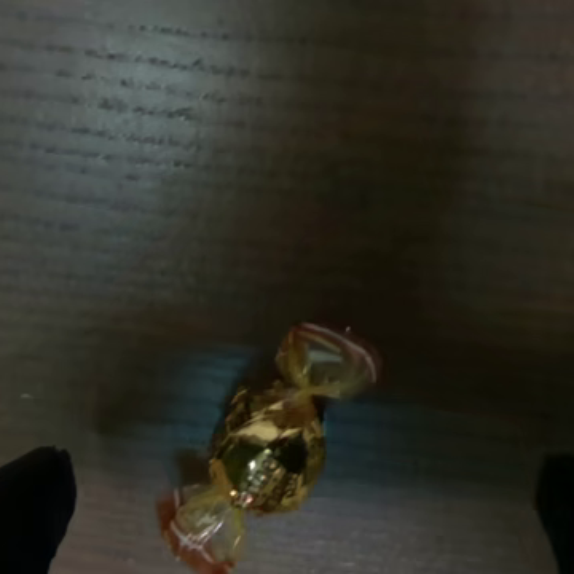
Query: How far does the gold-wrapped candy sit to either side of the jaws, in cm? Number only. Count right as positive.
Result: -0.8
